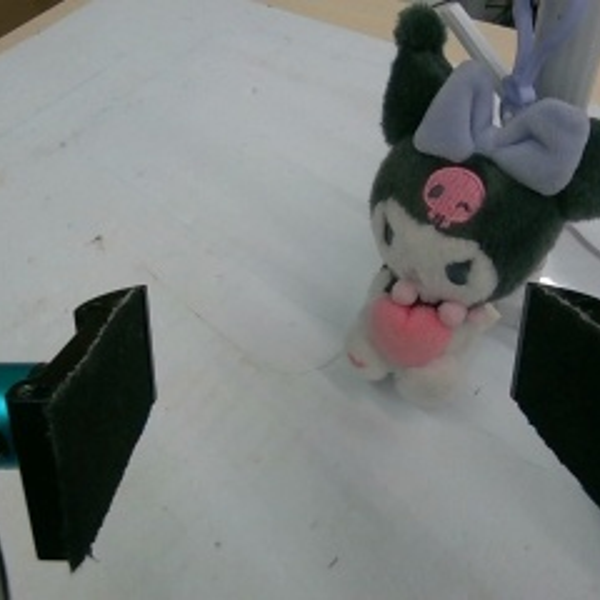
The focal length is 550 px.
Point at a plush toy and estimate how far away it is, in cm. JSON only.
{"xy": [486, 183], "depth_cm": 16.5}
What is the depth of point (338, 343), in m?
0.25
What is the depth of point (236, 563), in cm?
20.1
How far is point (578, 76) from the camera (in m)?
0.16
